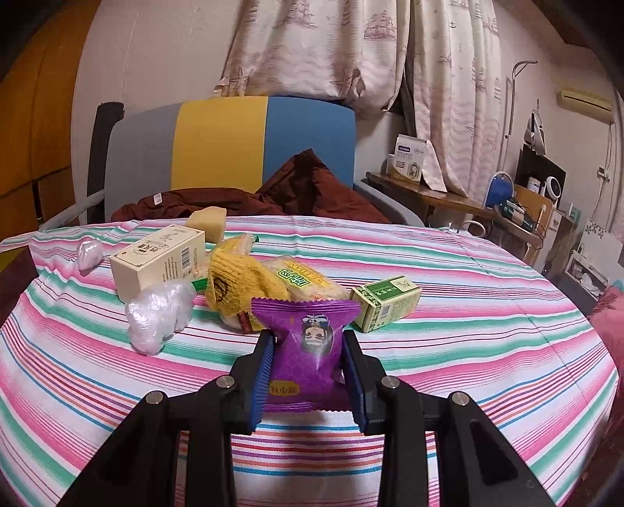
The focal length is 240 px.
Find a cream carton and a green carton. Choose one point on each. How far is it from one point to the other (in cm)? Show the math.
Cream carton: at (156, 261), depth ≈ 17.6 cm
Green carton: at (384, 302), depth ≈ 19.5 cm
Offset across the image ≈ 19.8 cm
Depth offset = 19.5 - 17.6 = 1.9 cm
Distance = √(offset across the image² + depth offset²) = √(19.8² + 1.9²) = 19.9 cm
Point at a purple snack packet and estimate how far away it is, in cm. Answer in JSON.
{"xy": [308, 343], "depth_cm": 9.7}
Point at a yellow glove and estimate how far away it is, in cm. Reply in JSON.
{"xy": [238, 289], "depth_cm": 16.5}
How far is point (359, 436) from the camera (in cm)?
11.7
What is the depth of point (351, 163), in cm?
92.1
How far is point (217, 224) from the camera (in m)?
0.308
